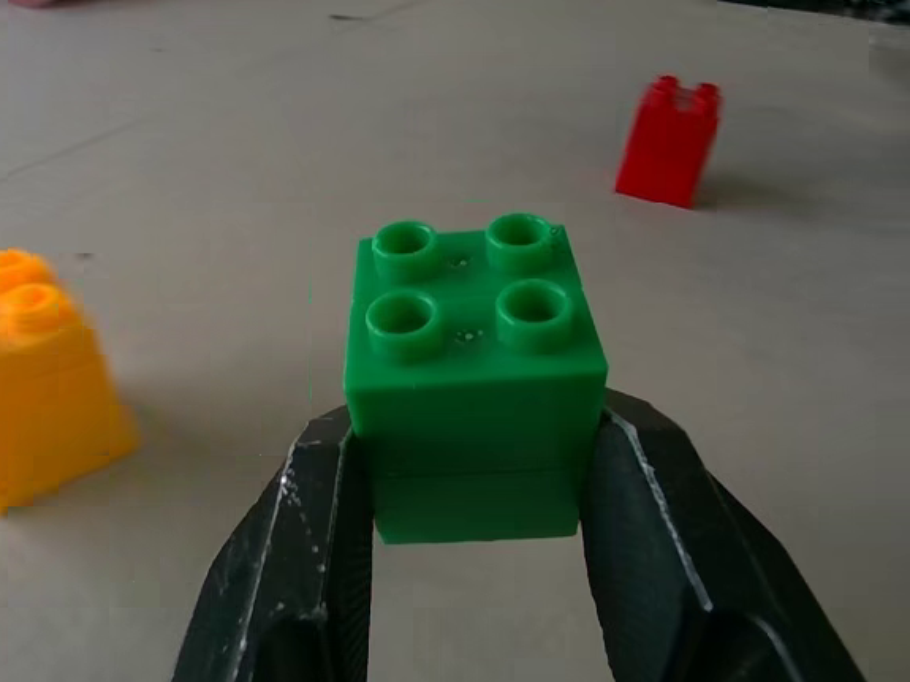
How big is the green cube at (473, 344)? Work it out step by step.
Actual size ≈ 4.5 cm
Edge pixels: (468, 233), (483, 538)
Size in the image = √((483 − 468)² + (538 − 233)²) = 305 px
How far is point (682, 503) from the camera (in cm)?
6.4
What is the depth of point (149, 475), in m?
0.144
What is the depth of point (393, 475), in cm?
8.7
